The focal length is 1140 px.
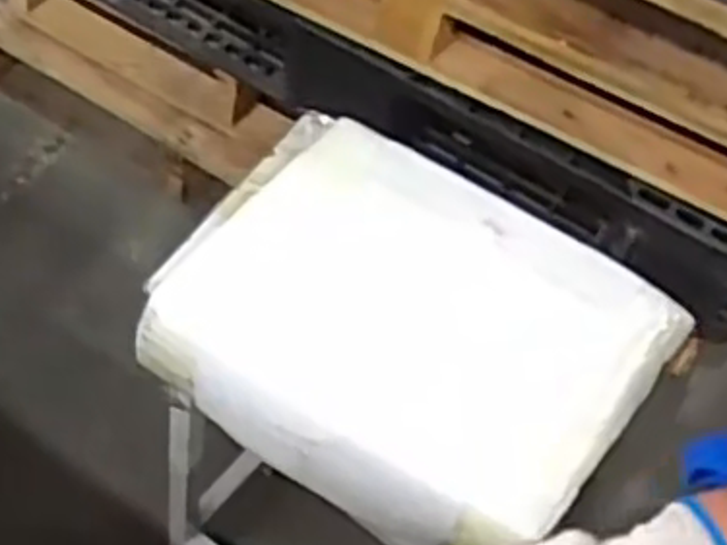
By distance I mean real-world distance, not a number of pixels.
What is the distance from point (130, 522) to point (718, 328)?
2.457ft

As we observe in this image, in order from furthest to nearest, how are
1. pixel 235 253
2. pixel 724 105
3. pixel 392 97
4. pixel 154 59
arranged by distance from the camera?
pixel 154 59 → pixel 392 97 → pixel 724 105 → pixel 235 253

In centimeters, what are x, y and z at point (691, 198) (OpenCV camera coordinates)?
(35.4, -8.0, 128.4)

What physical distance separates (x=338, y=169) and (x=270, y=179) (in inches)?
2.22

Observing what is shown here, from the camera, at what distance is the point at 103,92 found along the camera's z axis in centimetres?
163.1

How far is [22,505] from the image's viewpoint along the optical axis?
1.414m

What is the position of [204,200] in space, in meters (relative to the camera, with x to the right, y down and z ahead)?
(-0.229, -0.103, 1.630)

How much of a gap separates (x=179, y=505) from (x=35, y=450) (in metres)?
0.257

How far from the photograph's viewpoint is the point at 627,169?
1.271 meters

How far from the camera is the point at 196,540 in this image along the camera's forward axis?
1.327 m

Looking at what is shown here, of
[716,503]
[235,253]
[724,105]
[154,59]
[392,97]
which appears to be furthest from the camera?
[154,59]

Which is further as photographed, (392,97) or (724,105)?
(392,97)

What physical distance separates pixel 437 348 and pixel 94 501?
685 mm

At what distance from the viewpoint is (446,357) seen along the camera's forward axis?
3.091 ft

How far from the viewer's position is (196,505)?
1337 mm

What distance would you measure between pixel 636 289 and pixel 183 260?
1.158 ft

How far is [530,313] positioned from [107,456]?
0.740 meters

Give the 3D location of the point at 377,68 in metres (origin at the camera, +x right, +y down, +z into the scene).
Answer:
(0.015, -0.235, 1.328)

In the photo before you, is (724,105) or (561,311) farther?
(724,105)

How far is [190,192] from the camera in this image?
163.3 centimetres

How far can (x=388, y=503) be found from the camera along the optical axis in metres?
0.830

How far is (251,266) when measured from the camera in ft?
2.971

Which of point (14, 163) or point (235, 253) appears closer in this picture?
point (235, 253)
